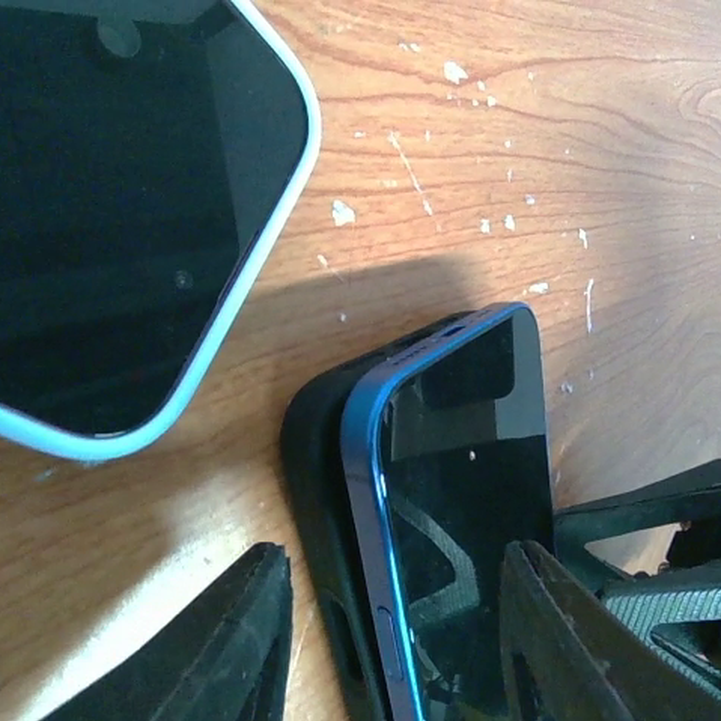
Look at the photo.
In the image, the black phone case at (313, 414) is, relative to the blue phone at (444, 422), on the left.
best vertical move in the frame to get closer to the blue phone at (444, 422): up
